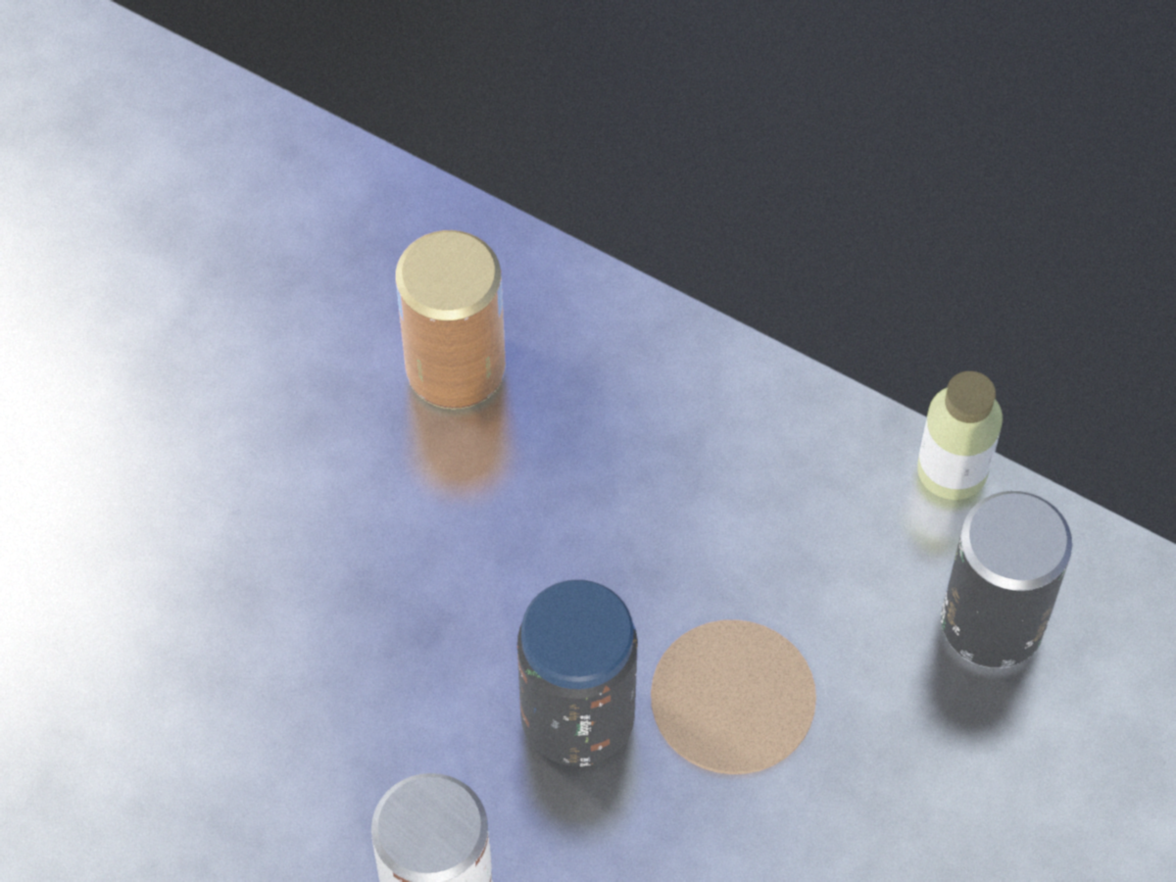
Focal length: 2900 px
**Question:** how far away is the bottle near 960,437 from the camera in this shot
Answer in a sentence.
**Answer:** That's 5.9 ft.

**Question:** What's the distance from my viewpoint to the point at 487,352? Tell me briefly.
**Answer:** Roughly 6.1 ft.

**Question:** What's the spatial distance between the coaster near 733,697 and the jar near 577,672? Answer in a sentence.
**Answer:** I'd say 0.5 ft.

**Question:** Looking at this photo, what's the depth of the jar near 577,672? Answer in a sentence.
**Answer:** The jar near 577,672 sits about 5.5 ft away.

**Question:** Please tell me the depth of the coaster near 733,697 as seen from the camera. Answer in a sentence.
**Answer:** The depth is 5.9 ft.

